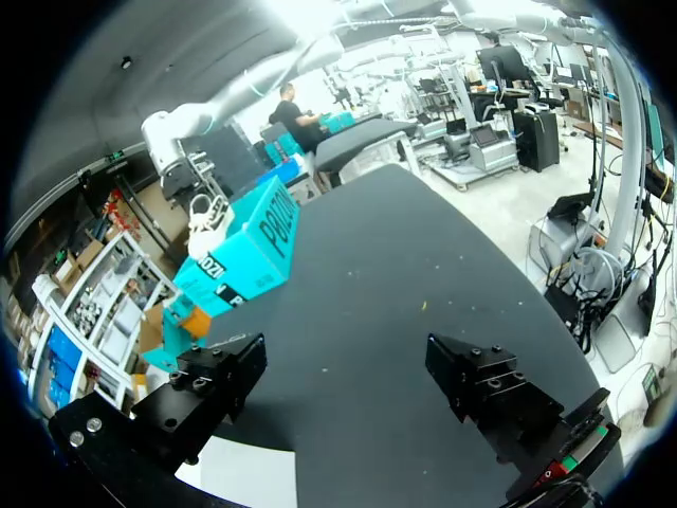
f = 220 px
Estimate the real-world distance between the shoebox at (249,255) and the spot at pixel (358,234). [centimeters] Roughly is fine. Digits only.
25
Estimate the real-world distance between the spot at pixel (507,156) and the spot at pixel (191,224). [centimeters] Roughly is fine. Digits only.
227
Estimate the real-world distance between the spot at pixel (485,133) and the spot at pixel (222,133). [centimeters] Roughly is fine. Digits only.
217
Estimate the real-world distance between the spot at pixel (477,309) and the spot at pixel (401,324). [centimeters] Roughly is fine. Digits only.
11
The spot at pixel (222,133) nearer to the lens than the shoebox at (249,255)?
no
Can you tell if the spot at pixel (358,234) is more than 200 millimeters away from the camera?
yes
